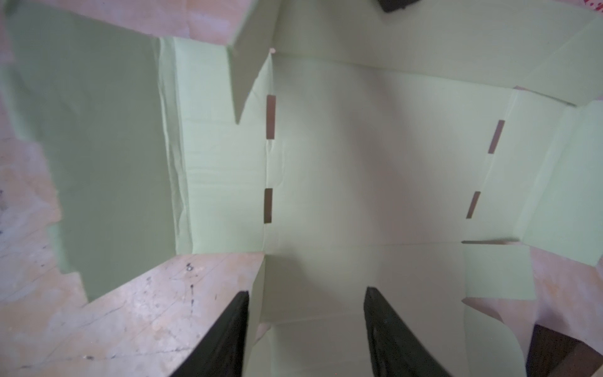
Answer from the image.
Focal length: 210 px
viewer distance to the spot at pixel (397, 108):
12.7 cm.
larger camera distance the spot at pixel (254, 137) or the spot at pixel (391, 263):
The spot at pixel (391, 263).
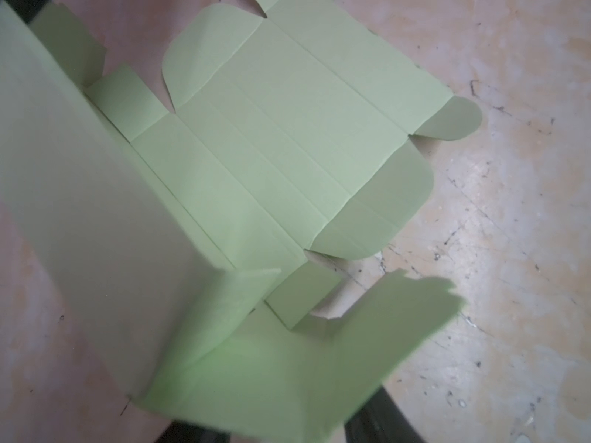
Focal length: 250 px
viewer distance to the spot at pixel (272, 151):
17.4 cm.
